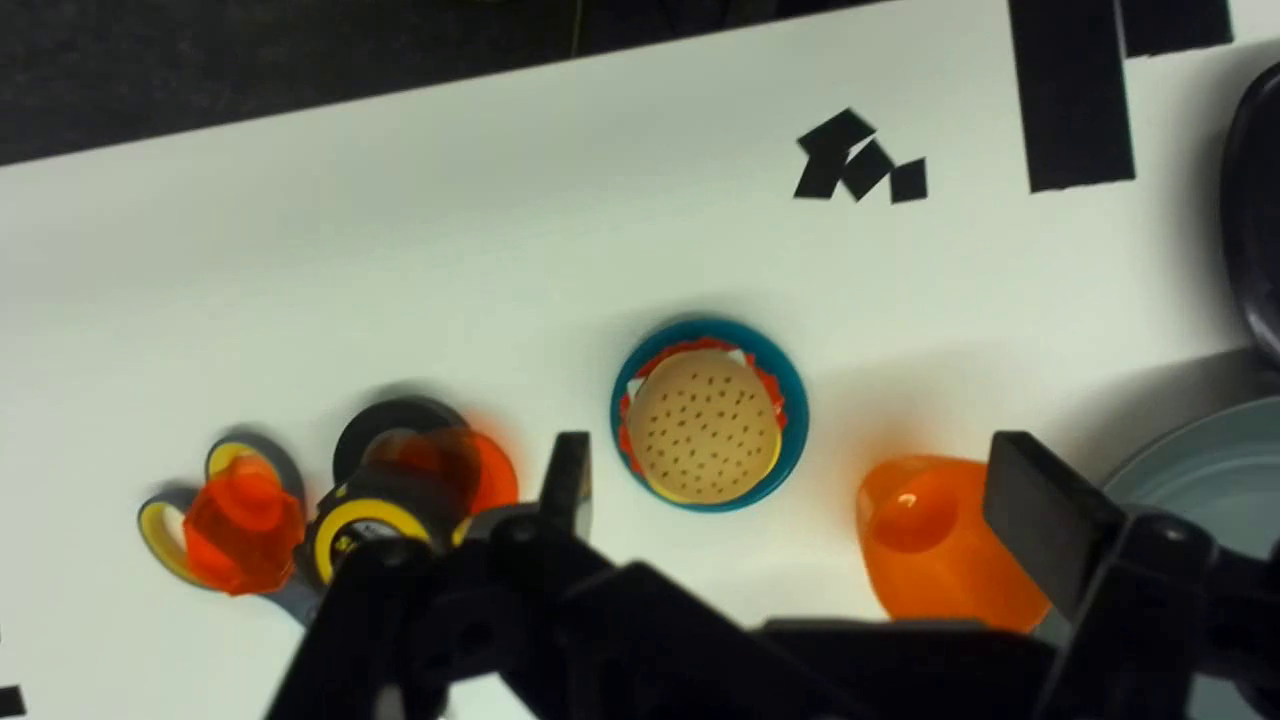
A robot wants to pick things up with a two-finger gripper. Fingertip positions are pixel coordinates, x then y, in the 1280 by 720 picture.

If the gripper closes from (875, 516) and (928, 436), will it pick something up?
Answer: No

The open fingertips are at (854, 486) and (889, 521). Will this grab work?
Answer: Yes

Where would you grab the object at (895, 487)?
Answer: [[858, 469], [904, 519]]

